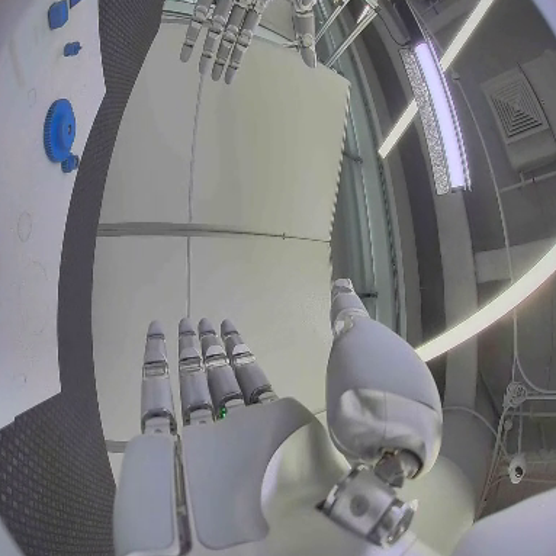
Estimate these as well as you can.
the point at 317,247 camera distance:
1.230 meters.
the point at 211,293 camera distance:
0.962 meters.
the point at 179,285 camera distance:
0.903 meters.
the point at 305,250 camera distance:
1.194 meters.
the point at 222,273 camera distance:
0.991 meters.
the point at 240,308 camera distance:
1.014 meters.
